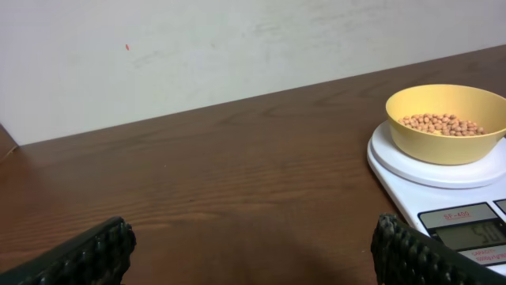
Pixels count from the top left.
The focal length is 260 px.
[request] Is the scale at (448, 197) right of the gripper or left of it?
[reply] The scale? right.
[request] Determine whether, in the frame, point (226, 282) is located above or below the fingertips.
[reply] Point (226, 282) appears below the fingertips in the frame.
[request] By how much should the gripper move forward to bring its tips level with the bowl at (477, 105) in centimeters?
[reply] The bowl is 21.7cm ahead.
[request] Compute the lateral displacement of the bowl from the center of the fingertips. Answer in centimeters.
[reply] 26.1cm to the right, more or less.
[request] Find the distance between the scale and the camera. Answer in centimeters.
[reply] The camera is 25.6cm from the scale.
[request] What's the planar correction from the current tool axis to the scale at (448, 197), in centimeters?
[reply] It's 19.5cm to the right and 9.0cm down.
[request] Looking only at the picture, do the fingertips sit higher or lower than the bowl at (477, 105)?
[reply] In the picture, the fingertips appear lower than the bowl at (477, 105).
